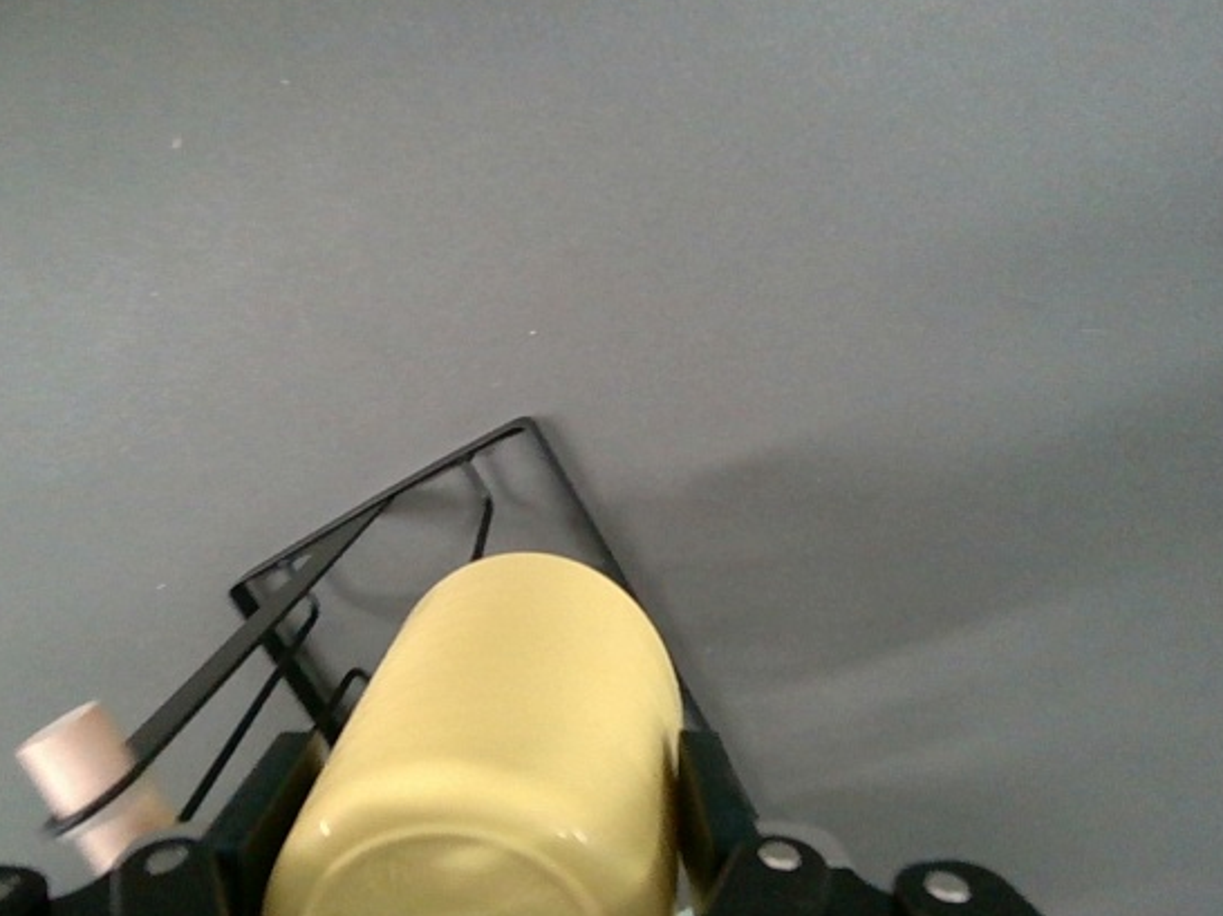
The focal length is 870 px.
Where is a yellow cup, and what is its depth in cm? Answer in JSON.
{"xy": [478, 858], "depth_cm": 11.2}
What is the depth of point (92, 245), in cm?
30.7
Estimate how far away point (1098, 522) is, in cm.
29.4
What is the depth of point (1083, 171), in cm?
26.8
